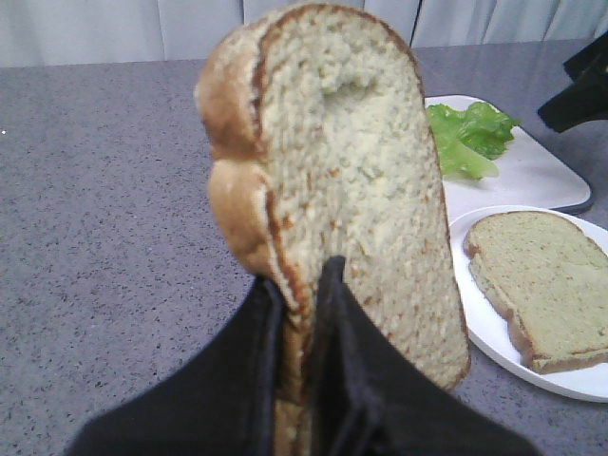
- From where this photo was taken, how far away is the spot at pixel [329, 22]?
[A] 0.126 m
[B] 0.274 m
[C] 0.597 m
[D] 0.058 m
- A
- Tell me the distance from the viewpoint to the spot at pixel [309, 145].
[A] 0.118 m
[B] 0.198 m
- A
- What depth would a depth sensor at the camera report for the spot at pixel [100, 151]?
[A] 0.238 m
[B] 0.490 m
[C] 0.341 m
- B
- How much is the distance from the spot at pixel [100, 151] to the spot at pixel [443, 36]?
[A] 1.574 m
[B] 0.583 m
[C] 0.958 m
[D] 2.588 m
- B
